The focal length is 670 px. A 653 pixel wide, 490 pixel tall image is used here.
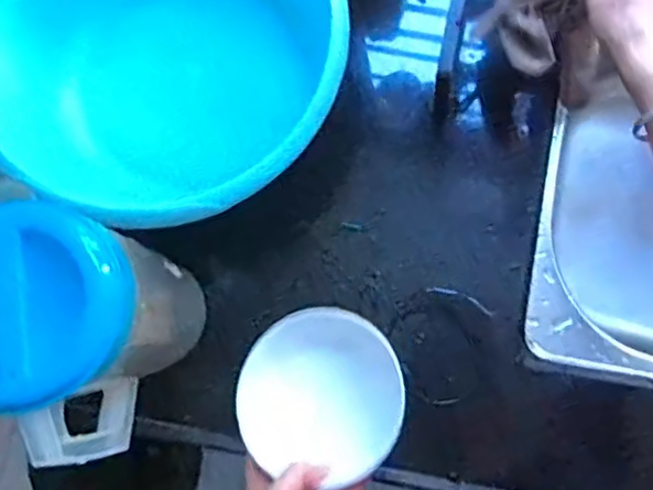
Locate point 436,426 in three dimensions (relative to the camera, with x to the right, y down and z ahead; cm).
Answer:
(10.4, 16.2, 61.5)

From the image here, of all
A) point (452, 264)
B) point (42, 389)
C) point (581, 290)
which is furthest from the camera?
point (581, 290)

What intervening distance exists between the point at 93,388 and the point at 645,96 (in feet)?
1.518

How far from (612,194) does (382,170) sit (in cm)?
35.5

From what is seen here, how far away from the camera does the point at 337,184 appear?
667mm

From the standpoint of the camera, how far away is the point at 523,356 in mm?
608

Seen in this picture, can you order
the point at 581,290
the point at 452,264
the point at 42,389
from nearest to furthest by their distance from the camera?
1. the point at 42,389
2. the point at 452,264
3. the point at 581,290

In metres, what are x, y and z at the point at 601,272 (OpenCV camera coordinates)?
(0.355, 0.035, 0.822)

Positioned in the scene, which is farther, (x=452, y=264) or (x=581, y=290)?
(x=581, y=290)

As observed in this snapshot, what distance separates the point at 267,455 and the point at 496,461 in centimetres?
21.7

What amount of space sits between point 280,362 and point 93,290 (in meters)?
0.160

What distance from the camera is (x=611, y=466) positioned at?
598mm

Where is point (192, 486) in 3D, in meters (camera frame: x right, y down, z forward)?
(-0.211, 0.398, 1.211)

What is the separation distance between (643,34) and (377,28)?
12.30 inches

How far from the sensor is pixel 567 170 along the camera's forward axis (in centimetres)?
82.2

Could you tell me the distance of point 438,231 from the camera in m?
0.633

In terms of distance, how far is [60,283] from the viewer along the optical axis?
17.27 inches

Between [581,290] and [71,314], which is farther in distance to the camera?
[581,290]

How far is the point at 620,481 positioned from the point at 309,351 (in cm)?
31.2

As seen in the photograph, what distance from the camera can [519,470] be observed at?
600 millimetres

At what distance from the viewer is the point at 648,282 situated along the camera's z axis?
81.5 cm

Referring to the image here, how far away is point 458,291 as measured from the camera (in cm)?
62.3

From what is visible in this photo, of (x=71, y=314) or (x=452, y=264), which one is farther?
(x=452, y=264)
